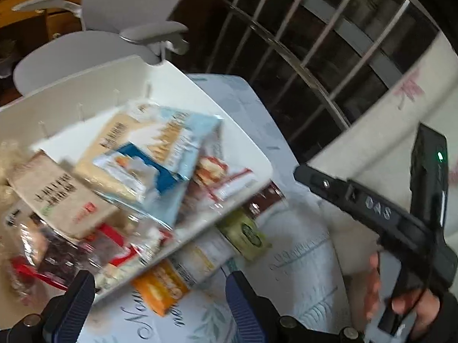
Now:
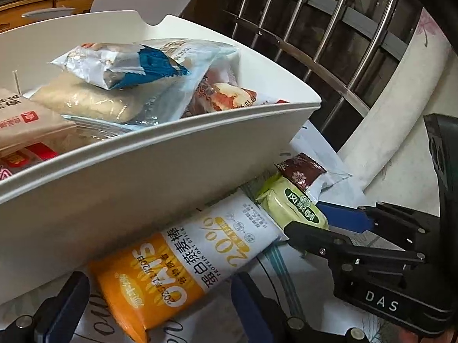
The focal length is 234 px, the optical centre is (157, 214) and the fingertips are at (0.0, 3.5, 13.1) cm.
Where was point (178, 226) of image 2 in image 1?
[176, 255]
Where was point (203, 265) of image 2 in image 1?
[188, 276]
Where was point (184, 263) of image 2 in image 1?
[179, 276]
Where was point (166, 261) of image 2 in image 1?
[170, 275]
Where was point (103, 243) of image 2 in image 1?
[140, 273]
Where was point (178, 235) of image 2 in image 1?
[175, 261]
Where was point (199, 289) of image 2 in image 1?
[186, 288]
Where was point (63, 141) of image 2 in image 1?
[113, 219]
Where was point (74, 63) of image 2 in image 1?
[111, 169]
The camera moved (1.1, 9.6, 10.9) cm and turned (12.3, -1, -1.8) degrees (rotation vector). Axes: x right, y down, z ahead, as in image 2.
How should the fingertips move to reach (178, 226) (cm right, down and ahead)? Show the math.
Match in image 1: (176, 255)
Lens distortion: small
Corrected for the turn = (176, 255) rotated by (-12.3, 1, 1.8) degrees = (179, 310)
Disparity in y = 310 - 226 = 84 px
Pixels from centre = 310 - 214 = 96 px
Depth = (focal length * move down - pixels from centre * move ahead) / disparity = (234 * 9.6 - 96 * 10.9) / 84 = (2246.4 - 1046.4) / 84 = 1200 / 84 = 14.3 cm
Right of the camera = (x - centre x) * depth / focal length = (178 - 157) * 14.3 / 234 = 1.3 cm
Down from the camera = (y - centre y) * depth / focal length = (226 - 214) * 14.3 / 234 = 0.7 cm
From the fingertips = (right, down, depth) - fingertips = (1.3, 0.7, 14.3) - (0.0, 3.5, 13.1) = (1.3, -2.8, 1.2) cm
Would the fingertips close on that exact spot? no
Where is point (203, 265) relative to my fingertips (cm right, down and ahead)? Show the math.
Match in image 1: (188, 276)
Lens distortion: small
Corrected for the turn = (188, 276) rotated by (-12.3, 1, 1.8) degrees = (192, 335)
Disparity in y = 335 - 265 = 70 px
Pixels from centre = 335 - 214 = 121 px
Depth = (focal length * move down - pixels from centre * move ahead) / disparity = (234 * 9.6 - 121 * 10.9) / 70 = (2246.4 - 1318.9) / 70 = 927.5 / 70 = 13.2 cm
Right of the camera = (x - centre x) * depth / focal length = (203 - 157) * 13.2 / 234 = 2.6 cm
Down from the camera = (y - centre y) * depth / focal length = (265 - 214) * 13.2 / 234 = 2.9 cm
From the fingertips = (right, down, depth) - fingertips = (2.6, 2.9, 13.2) - (0.0, 3.5, 13.1) = (2.6, -0.6, 0.1) cm
Would the fingertips close on that exact spot? maybe
